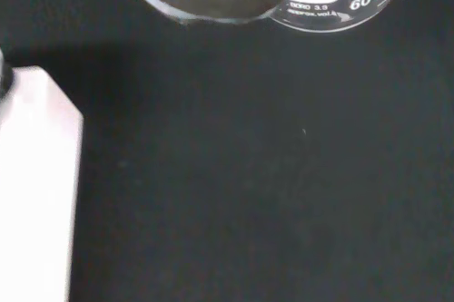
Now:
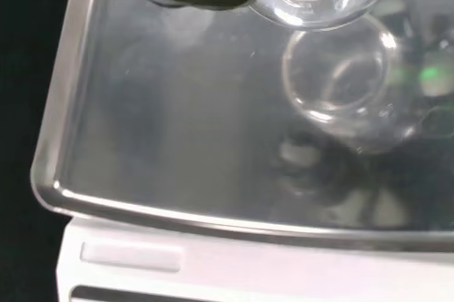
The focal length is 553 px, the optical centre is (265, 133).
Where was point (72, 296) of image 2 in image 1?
out of view
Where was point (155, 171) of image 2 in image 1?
out of view
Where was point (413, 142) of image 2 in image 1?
out of view
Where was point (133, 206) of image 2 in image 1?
out of view
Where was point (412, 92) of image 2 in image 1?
out of view
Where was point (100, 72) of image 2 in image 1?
out of view
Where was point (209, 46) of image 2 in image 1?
out of view
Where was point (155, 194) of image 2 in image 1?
out of view
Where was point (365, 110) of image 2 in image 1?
out of view
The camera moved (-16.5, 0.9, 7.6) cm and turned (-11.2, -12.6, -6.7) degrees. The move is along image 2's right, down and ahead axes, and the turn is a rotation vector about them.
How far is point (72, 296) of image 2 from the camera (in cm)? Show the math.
Match in image 1: out of view, so can't triangulate
Estimated depth: about 21.1 cm
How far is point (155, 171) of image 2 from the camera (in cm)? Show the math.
Match in image 1: out of view, so can't triangulate
Estimated depth: about 19.5 cm
